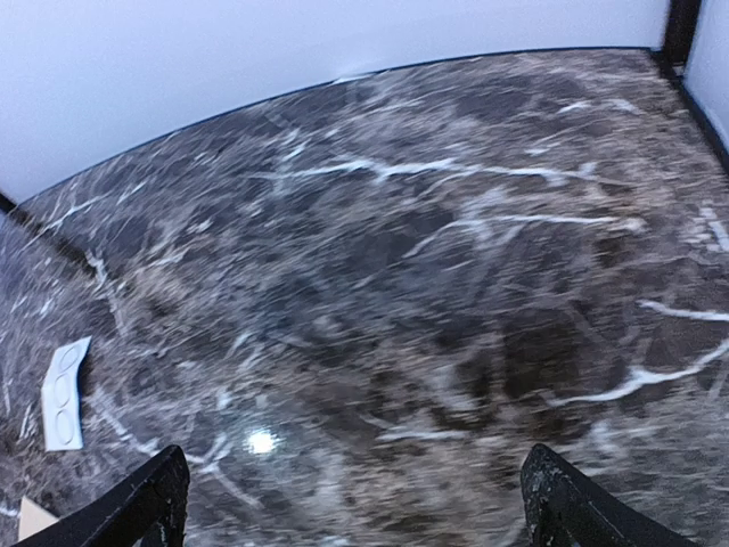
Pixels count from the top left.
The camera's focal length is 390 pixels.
Please report the distance between the lens and the surface at (369, 89). Round it.
=> Maybe 36 cm.
Depth-wise, which is further back, the surface at (489, 228) or the surface at (95, 276)?
=> The surface at (95, 276), by depth.
The surface at (347, 356): more than 30 cm from the lens or not? Return a boolean.
=> false
Less than 9 cm from the camera: is that where the surface at (377, 390) is? Return a boolean.
=> false
Estimate the camera's range to the surface at (439, 84). Round it.
=> 33 cm or so.
